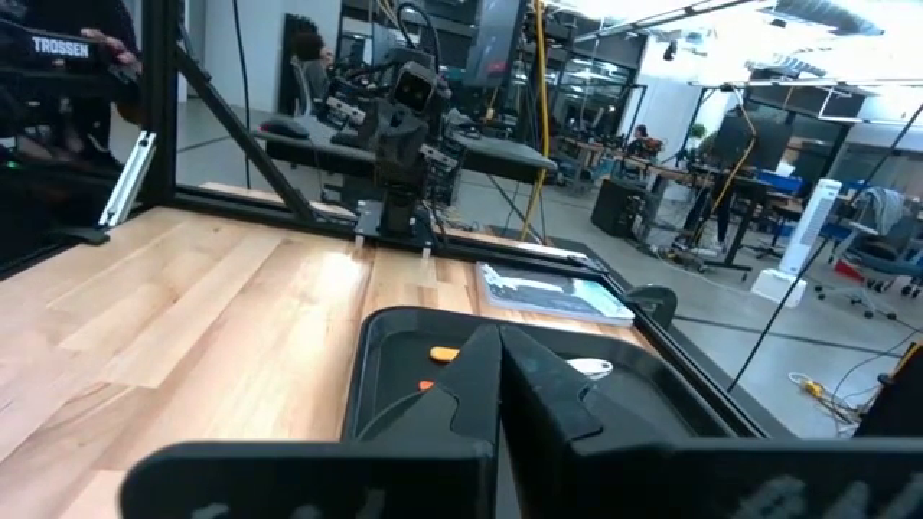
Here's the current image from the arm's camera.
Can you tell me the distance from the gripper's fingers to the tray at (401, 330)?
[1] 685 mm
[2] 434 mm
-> 2
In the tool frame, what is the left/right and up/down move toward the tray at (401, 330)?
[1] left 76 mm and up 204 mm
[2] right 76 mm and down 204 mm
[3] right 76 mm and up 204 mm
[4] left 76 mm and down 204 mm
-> 4
